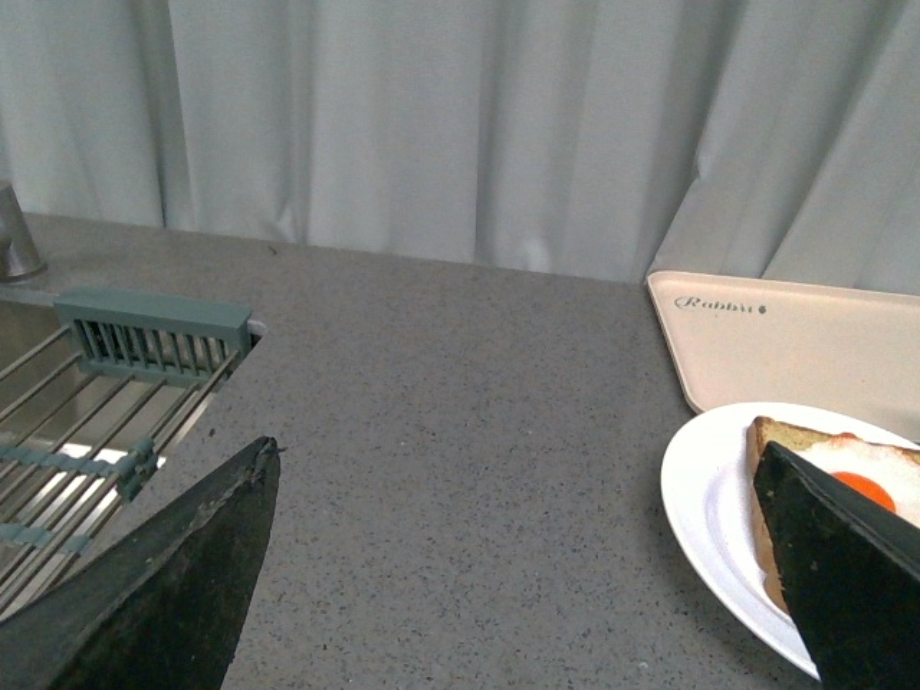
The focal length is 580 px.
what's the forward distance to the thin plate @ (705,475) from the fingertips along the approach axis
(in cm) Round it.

Depth-wise, along the approach, the thin plate @ (705,475) lies in front of the fingers by 22 centimetres.

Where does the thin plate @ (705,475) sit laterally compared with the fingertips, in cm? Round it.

The off-center distance of the thin plate @ (705,475) from the gripper centerline is 16 centimetres right.

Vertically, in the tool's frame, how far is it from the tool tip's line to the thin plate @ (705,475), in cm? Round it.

According to the wrist camera, the thin plate @ (705,475) sits relative to the claw's center line at 20 centimetres down.

